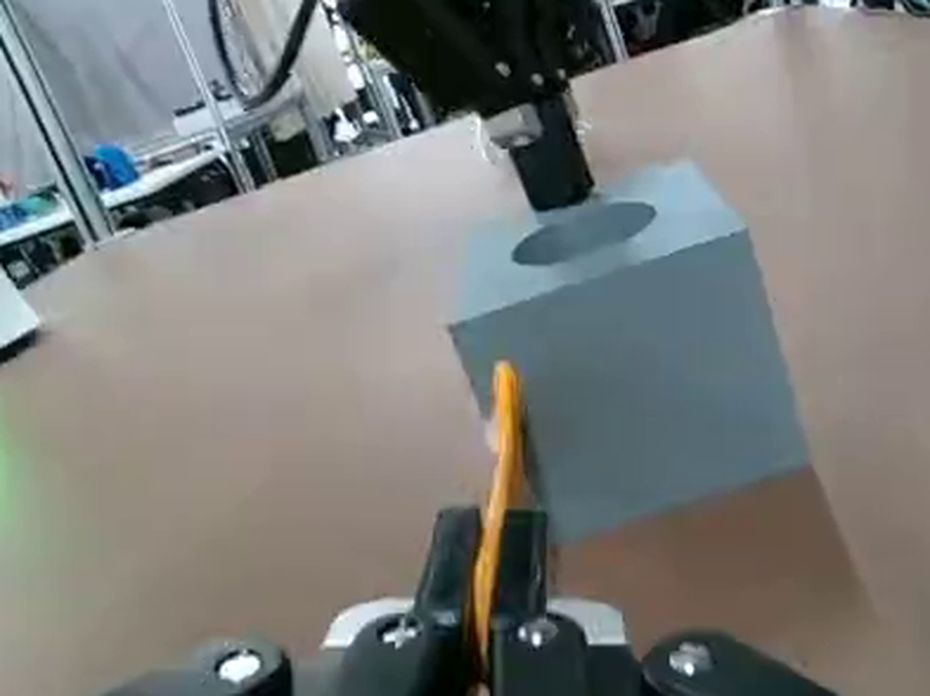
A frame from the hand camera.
<question>Across, is the block bigger than 0.2m?</question>
<answer>No</answer>
